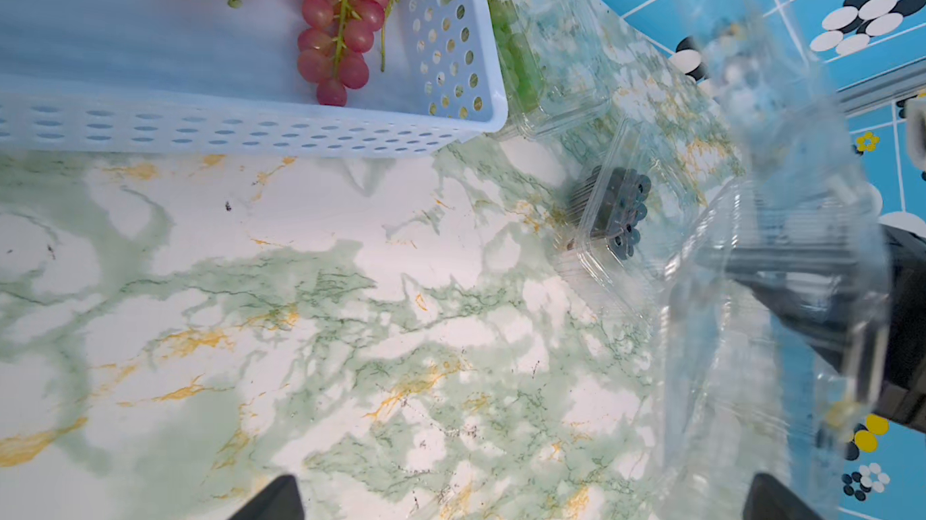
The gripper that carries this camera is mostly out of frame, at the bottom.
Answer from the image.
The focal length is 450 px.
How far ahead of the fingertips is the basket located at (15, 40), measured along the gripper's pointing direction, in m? 0.157 meters
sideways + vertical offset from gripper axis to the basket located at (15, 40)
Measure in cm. left: 22.5 centimeters / up: 7.2 centimeters
